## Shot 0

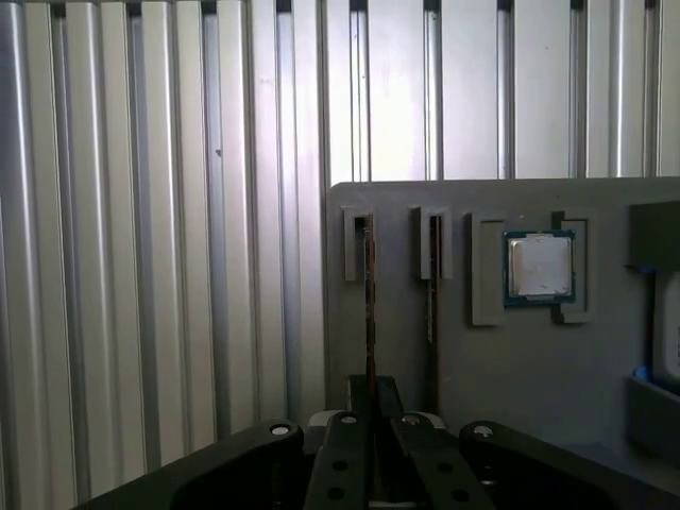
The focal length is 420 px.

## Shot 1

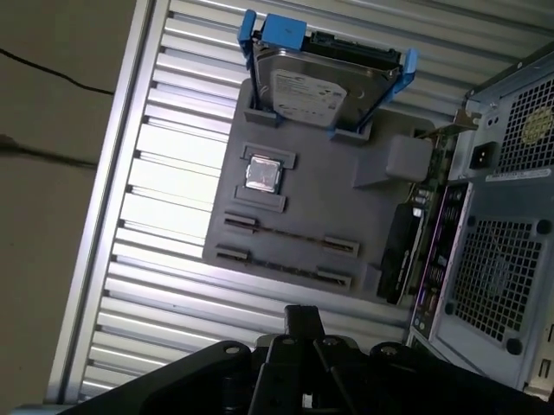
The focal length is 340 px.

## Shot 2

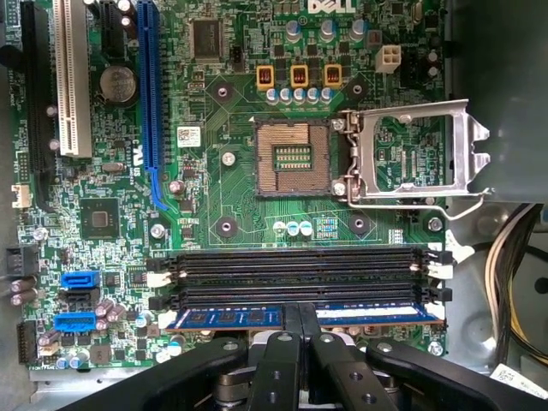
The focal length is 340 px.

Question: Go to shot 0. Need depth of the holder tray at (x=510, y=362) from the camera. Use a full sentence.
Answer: In camera coordinates, the holder tray at (x=510, y=362) has a depth of 0.224 meters.

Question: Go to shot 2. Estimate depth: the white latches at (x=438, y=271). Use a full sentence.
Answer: As far as I can tell, the white latches at (x=438, y=271) are 0.177 meters from the camera.

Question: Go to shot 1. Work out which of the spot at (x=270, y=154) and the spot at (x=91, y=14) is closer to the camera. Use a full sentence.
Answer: The nearer to the camera, of the spot at (x=270, y=154) and the spot at (x=91, y=14), is the spot at (x=270, y=154).

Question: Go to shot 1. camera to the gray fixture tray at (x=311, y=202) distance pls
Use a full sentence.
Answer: The camera is separated from the gray fixture tray at (x=311, y=202) by 0.369 meters.

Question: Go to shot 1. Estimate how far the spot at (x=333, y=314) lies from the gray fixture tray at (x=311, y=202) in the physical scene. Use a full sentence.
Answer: The gray fixture tray at (x=311, y=202) and the spot at (x=333, y=314) are 0.126 meters apart.

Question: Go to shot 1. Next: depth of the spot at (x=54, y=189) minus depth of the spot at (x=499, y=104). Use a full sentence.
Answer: The depth gap between the spot at (x=499, y=104) and the farther spot at (x=54, y=189) is 0.843 meters.

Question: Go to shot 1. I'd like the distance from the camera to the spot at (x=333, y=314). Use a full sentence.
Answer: The range from the camera to the spot at (x=333, y=314) is 0.377 meters.

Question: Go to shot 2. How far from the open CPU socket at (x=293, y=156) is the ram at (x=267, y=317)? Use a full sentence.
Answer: The open CPU socket at (x=293, y=156) lies at a distance from the ram at (x=267, y=317) of about 0.088 meters.

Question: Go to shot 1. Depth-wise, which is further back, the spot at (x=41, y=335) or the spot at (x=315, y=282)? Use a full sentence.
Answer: Measured from the camera, the farther of the spot at (x=41, y=335) and the spot at (x=315, y=282) is the spot at (x=41, y=335).

